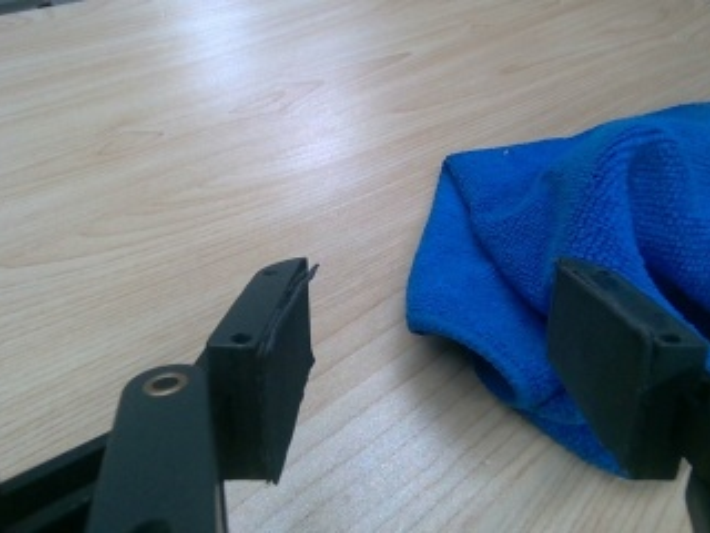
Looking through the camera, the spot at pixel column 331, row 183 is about 230 mm away.
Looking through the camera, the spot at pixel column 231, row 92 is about 281 mm away.
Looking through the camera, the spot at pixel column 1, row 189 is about 219 mm away.
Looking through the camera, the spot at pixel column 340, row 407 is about 157 mm away.
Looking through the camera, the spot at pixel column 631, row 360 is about 71 mm away.
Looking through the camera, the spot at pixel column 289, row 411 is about 85 mm away.
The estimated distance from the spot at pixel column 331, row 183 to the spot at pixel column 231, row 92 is 99 mm.
